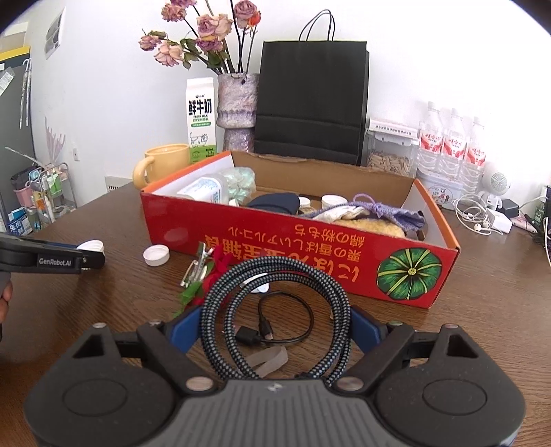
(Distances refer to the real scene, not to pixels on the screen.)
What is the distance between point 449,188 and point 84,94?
1.674 metres

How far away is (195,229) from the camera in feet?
0.832

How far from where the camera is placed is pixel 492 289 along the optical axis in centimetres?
24.2

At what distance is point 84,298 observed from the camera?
0.208 metres

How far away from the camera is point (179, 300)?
221 millimetres

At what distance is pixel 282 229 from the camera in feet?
0.724

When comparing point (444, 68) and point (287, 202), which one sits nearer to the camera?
point (287, 202)

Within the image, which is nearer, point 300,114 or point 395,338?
point 395,338

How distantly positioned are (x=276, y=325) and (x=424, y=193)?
265 millimetres

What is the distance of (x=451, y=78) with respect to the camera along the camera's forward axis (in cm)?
40.8

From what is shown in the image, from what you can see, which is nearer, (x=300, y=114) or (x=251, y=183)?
(x=251, y=183)

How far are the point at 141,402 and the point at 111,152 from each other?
135.9 centimetres

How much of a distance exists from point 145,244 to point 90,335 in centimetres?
25.4

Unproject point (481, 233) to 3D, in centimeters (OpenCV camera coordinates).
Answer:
(39.5, -2.9, 37.5)

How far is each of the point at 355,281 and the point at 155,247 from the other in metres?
0.220

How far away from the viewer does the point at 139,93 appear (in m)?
0.793

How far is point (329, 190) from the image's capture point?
0.419 m

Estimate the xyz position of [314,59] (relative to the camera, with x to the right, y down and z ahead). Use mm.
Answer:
(85, -418, 450)

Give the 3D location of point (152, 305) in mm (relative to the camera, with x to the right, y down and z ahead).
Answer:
(-114, 52, 213)

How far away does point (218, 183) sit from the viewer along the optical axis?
306mm

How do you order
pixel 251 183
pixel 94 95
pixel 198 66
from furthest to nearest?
pixel 94 95 > pixel 198 66 > pixel 251 183

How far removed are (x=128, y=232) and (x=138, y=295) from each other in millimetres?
143

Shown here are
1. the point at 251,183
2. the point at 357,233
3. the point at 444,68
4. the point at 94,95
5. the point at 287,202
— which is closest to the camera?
the point at 357,233
